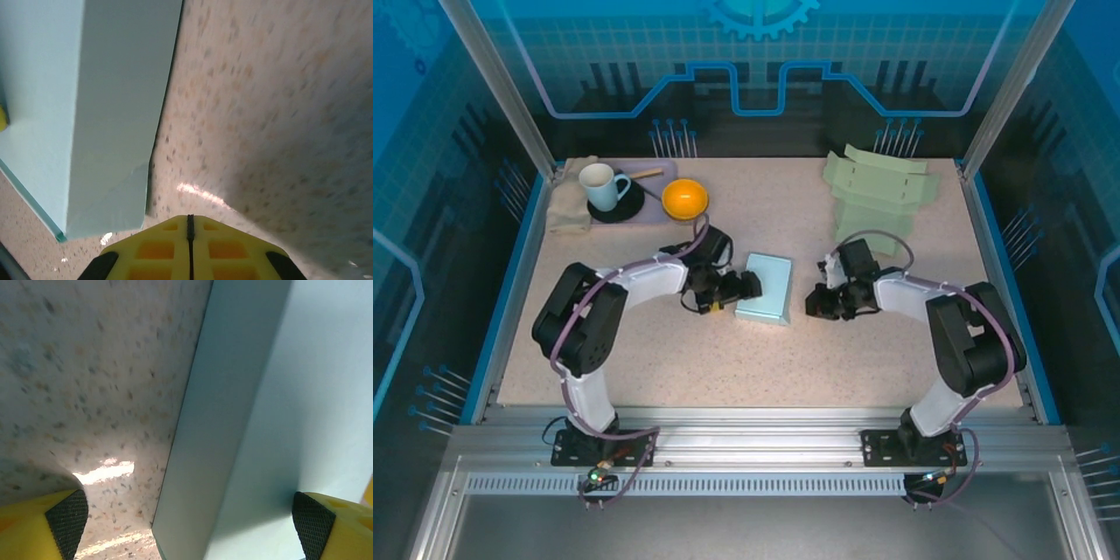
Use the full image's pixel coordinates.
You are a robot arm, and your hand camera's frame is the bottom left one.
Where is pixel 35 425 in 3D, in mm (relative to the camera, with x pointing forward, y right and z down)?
(77, -52, 2)

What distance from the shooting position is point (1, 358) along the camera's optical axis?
0.068 metres

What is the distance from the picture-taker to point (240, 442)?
2.78 inches

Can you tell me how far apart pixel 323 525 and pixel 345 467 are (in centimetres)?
5.1

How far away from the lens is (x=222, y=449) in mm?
76

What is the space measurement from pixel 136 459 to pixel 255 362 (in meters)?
0.063

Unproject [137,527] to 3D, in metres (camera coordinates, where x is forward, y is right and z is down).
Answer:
(0.111, -0.024, 0.053)

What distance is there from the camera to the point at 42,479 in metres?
0.084

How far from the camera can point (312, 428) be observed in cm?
8.5

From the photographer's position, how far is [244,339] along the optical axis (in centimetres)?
7.2

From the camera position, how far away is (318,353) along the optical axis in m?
0.073

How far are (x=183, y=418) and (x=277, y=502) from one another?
0.052 metres

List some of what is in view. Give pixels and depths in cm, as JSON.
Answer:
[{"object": "tabletop", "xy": [88, 385], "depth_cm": 8.1}, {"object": "box", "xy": [233, 414], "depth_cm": 7.4}]

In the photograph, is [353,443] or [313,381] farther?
[353,443]

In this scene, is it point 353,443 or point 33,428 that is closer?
point 33,428

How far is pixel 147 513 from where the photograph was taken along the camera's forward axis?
0.111 m
